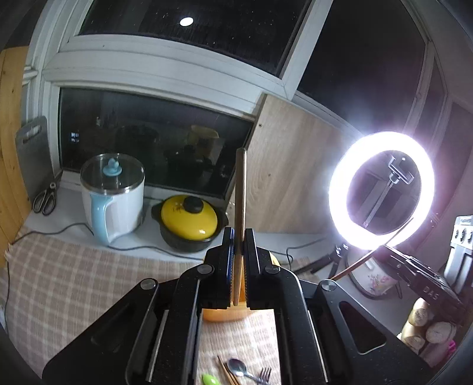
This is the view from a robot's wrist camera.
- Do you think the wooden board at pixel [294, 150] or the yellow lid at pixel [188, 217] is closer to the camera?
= yellow lid
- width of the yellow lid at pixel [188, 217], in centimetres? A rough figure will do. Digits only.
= 14
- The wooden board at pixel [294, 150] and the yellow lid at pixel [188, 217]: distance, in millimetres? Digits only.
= 339
